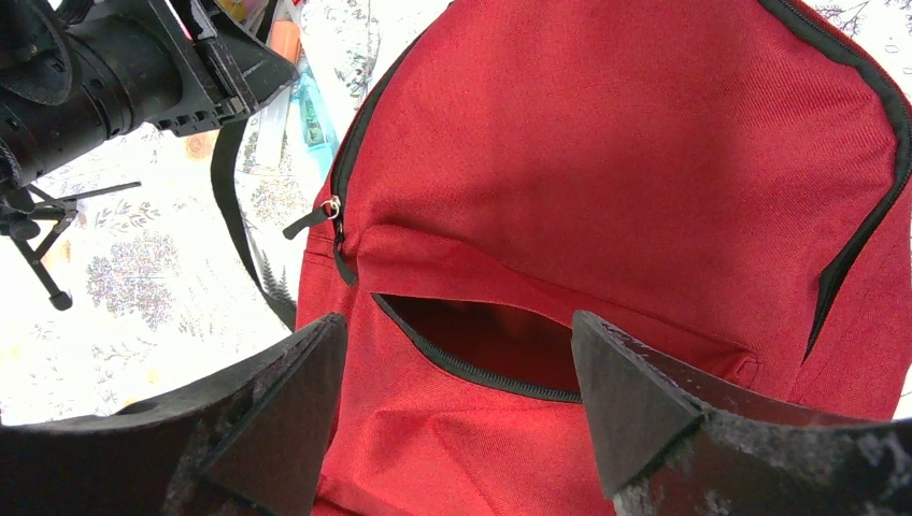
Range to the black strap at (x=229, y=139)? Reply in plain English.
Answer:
The black strap at (x=229, y=139) sits about 42.5 cm away.
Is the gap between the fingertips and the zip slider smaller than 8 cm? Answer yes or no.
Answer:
No.
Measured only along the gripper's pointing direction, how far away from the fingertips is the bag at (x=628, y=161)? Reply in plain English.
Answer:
It's 12.2 cm.
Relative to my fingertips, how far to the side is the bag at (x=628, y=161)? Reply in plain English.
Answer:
9.2 cm to the right or so.
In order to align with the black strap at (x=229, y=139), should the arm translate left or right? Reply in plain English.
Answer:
I'm going with left.
